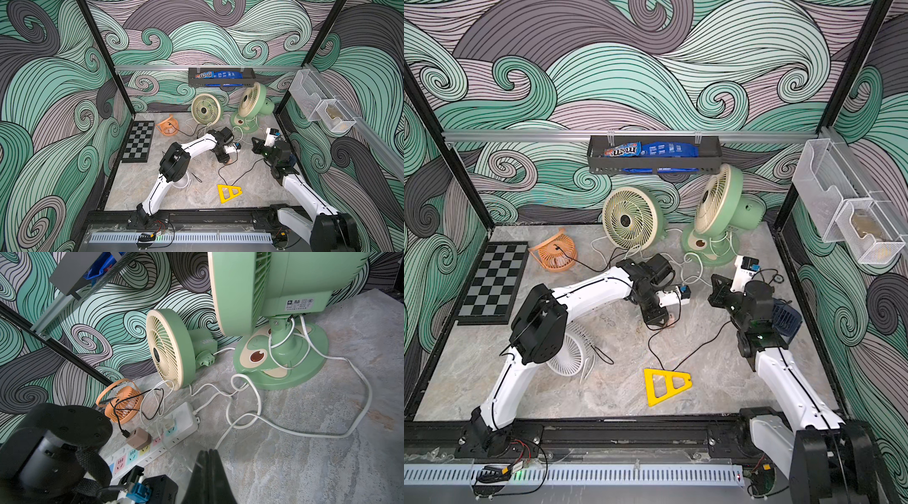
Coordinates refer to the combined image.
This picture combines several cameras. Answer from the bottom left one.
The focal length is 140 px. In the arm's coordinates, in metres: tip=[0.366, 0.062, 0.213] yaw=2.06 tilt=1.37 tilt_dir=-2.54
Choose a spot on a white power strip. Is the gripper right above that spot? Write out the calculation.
White power strip: at (151, 449)
Going straight down, the gripper lands at: (205, 457)
Gap right in the picture ≈ -0.247 m
Gap up in the picture ≈ 0.120 m
Picture right, in the arm's axes = (cos(yaw), sin(yaw)) = (cos(2.06), sin(2.06)) = (-0.470, 0.883)
Picture up, in the arm's axes = (-sin(yaw), cos(yaw)) = (-0.883, -0.470)
Move = gap right * picture right + gap up * picture up = -0.247 * (-0.470, 0.883) + 0.120 * (-0.883, -0.470) = (0.010, -0.275) m
New position = tip + move = (0.366, 0.062) + (0.010, -0.275) = (0.376, -0.213) m
Distance to move = sqrt(0.010^2 + (-0.275)^2) = 0.275 m
Lined up (within 0.02 m)? 0.275 >= 0.02, so no
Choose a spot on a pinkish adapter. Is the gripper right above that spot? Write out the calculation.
Pinkish adapter: at (137, 438)
Going straight down, the gripper lands at: (205, 457)
Gap right in the picture ≈ -0.258 m
Gap up in the picture ≈ 0.133 m
Picture right, in the arm's axes = (cos(yaw), sin(yaw)) = (cos(2.06), sin(2.06)) = (-0.470, 0.883)
Picture up, in the arm's axes = (-sin(yaw), cos(yaw)) = (-0.883, -0.470)
Move = gap right * picture right + gap up * picture up = -0.258 * (-0.470, 0.883) + 0.133 * (-0.883, -0.470) = (0.004, -0.290) m
New position = tip + move = (0.366, 0.062) + (0.004, -0.290) = (0.370, -0.228) m
Distance to move = sqrt(0.004^2 + (-0.290)^2) = 0.290 m
Lined up (within 0.02 m)? 0.290 >= 0.02, so no
